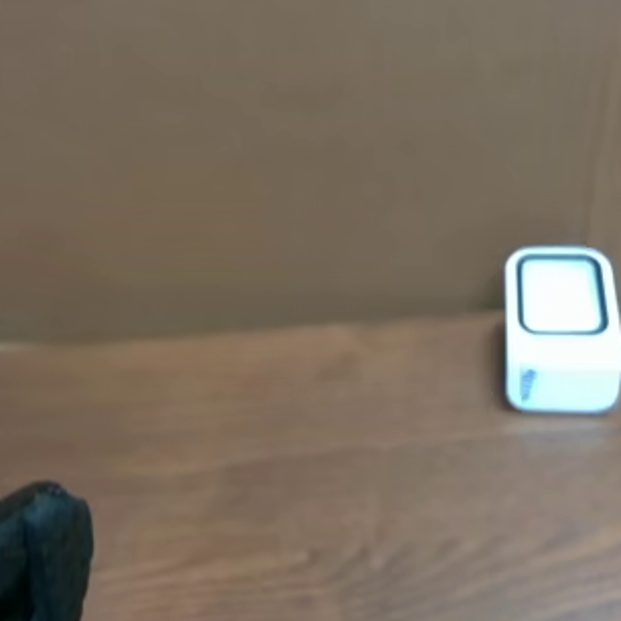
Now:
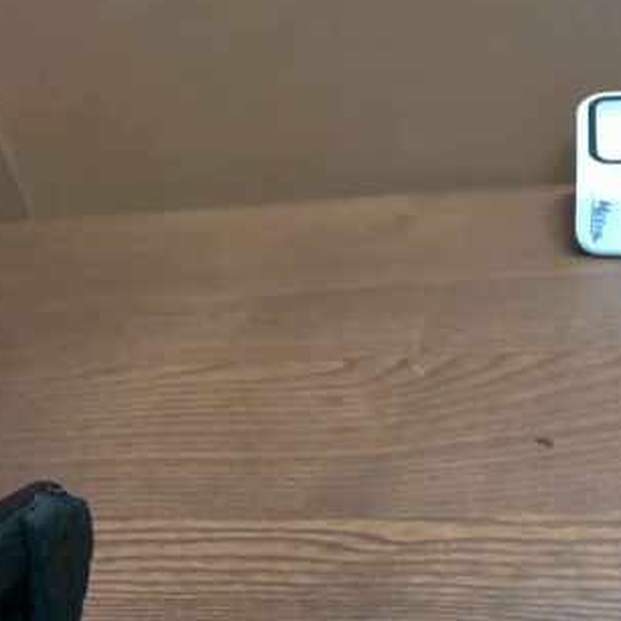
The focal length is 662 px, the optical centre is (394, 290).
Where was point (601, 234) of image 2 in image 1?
[529, 396]
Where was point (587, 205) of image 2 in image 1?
[516, 372]
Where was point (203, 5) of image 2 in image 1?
[143, 157]
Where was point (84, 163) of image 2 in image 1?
[22, 291]
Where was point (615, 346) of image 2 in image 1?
[545, 527]
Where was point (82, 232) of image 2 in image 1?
[28, 371]
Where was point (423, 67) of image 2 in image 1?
[361, 213]
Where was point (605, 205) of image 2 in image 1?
[532, 374]
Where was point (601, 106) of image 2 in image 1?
[527, 265]
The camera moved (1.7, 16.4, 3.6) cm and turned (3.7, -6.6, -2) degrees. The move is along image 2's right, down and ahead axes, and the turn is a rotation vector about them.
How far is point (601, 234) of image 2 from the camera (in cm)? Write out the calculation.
Same point in image 1: (529, 396)
Lens distortion: small
Corrected for the turn = (529, 396) rotated by (-3.7, 6.6, 2) degrees = (608, 451)
Shift in y = 451 - 234 = 217 px
Pixels from centre = 451 - 290 = 161 px
Depth = (focal length * move down - pixels from centre * move ahead) / shift = (662 * 16.4 - 161 * 3.6) / 217 = (10856.8 - 579.6) / 217 = 10277.2 / 217 = 47.4 cm
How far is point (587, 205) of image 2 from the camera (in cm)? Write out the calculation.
Same point in image 1: (516, 372)
Lens distortion: small
Corrected for the turn = (516, 372) rotated by (-3.7, 6.6, 2) degrees = (595, 425)
Shift in y = 425 - 205 = 220 px
Pixels from centre = 425 - 290 = 135 px
Depth = (focal length * move down - pixels from centre * move ahead) / shift = (662 * 16.4 - 135 * 3.6) / 220 = (10856.8 - 486) / 220 = 10370.8 / 220 = 47.1 cm
